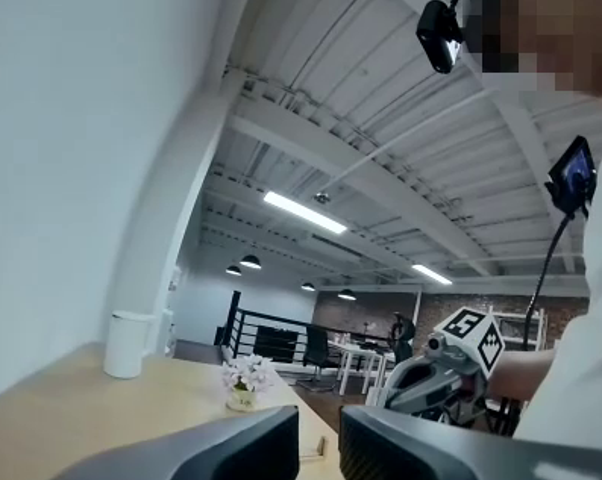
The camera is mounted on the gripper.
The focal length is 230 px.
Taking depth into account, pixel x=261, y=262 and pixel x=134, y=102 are 4.0 metres apart.
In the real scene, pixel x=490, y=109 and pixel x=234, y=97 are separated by 2.1 metres, point to point.
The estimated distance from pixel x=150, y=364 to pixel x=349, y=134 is 2.5 metres.
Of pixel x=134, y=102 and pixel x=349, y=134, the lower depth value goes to pixel x=134, y=102.
